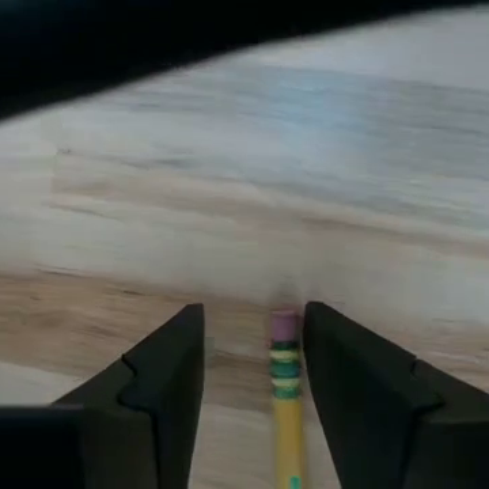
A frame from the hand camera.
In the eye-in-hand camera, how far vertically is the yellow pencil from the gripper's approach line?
0.2 centimetres down.
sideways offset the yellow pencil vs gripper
0.7 centimetres to the right.
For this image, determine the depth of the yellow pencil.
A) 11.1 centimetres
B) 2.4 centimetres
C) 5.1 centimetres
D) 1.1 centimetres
A
